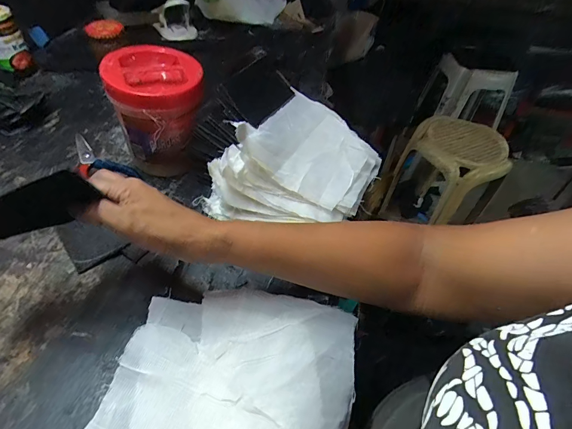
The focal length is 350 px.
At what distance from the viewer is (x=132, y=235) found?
28.2 cm

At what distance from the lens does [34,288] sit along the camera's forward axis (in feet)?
1.227

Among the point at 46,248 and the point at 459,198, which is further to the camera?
the point at 459,198

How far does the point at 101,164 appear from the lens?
0.509 m

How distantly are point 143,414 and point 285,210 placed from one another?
0.858 feet

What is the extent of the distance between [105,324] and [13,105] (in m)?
0.410

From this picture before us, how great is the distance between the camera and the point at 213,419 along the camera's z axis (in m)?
0.297

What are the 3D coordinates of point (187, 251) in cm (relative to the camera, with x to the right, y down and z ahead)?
(-8.5, 3.2, 30.4)

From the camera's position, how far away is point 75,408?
0.301m

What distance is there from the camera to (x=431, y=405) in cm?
23.0

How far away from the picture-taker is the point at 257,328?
0.353m

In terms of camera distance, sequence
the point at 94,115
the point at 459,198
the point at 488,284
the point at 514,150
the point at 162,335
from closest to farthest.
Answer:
the point at 488,284 < the point at 162,335 < the point at 94,115 < the point at 459,198 < the point at 514,150

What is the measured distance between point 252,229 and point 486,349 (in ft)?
0.651

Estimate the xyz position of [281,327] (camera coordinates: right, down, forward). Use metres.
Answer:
(-0.005, 0.114, 0.355)

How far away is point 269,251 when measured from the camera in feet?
1.064

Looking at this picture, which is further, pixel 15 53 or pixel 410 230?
pixel 15 53

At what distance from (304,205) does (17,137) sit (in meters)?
0.452

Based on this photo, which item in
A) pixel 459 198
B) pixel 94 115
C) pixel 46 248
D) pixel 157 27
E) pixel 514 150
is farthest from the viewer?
pixel 514 150

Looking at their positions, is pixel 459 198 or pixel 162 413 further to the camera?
pixel 459 198

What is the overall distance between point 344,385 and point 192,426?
14.7 centimetres

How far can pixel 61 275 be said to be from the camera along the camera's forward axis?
386 millimetres

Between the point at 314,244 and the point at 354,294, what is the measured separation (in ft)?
0.225

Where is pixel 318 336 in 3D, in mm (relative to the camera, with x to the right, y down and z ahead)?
(33, 123, 356)
